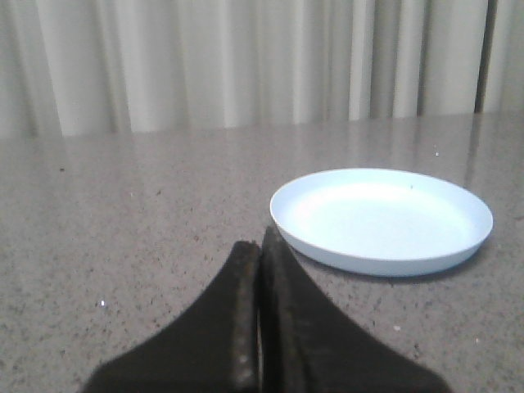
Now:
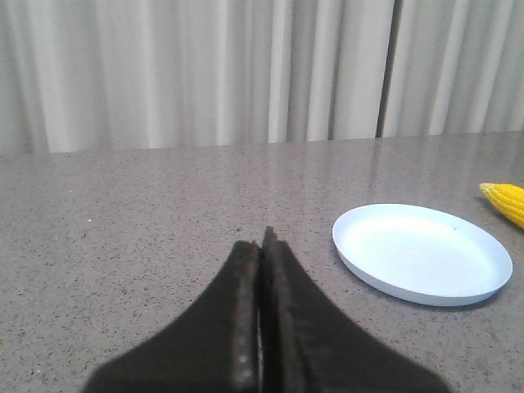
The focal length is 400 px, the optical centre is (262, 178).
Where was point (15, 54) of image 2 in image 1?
[102, 38]
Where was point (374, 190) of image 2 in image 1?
[479, 156]
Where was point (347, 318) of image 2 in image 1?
on the gripper
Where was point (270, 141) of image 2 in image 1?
[351, 119]
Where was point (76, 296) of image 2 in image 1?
[148, 240]
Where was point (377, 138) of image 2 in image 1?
[477, 113]
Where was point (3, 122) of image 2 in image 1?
[91, 104]
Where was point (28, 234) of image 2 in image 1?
[106, 191]
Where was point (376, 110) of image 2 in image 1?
[474, 82]
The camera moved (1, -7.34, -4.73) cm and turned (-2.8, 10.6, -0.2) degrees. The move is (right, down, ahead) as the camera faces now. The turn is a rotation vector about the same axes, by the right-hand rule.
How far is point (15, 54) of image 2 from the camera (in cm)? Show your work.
In image 1: (102, 38)
Lens distortion: small
Without the rotation = (102, 38) rotated by (2.8, -10.6, 0.2) degrees = (4, -1)
Shift in y = -1 - 54 = -55 px
Pixels from centre = -1 - 178 = -179 px
Depth = (focal length · move down - pixels from centre · move ahead) / shift = (400 · (-7.34) - (-179) · (-4.73)) / (-55) = (-2936 - 846.67) / (-55) = -3782.67 / (-55) = 68.8 cm
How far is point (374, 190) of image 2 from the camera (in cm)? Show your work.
In image 1: (479, 156)
Lens distortion: small
Without the rotation = (479, 156) rotated by (2.8, -10.6, 0.2) degrees = (392, 139)
Shift in y = 139 - 190 = -51 px
Pixels from centre = 139 - 178 = -39 px
Depth = (focal length · move down - pixels from centre · move ahead) / shift = (400 · (-7.34) - (-39) · (-4.73)) / (-51) = (-2936 - 184.47) / (-51) = -3120.47 / (-51) = 61.2 cm
